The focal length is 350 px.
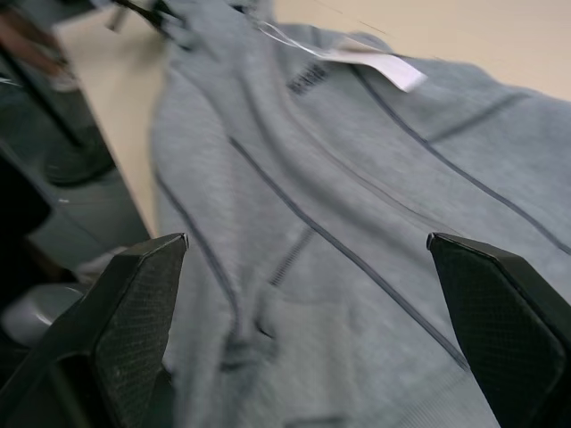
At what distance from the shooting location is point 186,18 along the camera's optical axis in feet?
1.428

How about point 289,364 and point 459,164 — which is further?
point 459,164

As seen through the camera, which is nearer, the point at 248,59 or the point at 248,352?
the point at 248,352

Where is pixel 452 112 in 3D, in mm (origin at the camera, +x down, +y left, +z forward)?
(-92, -153, 311)

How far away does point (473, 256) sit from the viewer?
0.081 meters

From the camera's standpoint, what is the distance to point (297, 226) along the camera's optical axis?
266 mm

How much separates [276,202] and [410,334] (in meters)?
0.137

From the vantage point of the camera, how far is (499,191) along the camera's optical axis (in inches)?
10.35

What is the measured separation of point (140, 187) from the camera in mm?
326

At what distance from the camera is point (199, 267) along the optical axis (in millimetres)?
239

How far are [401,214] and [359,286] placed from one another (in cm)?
6.3

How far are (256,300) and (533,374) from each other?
7.21 inches

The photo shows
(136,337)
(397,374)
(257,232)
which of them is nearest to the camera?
(136,337)

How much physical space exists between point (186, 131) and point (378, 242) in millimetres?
182

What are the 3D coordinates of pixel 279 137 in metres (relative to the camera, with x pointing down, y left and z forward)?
(-0.070, 0.001, 0.318)

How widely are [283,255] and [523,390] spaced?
19.3 centimetres

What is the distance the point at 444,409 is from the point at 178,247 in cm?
16.7

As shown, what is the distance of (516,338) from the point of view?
6.6cm

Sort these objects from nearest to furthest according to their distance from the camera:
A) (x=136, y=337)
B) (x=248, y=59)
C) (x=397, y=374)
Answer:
1. (x=136, y=337)
2. (x=397, y=374)
3. (x=248, y=59)

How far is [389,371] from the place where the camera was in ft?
0.632

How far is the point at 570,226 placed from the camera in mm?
235

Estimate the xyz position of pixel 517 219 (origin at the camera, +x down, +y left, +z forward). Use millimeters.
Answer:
(3, -168, 247)
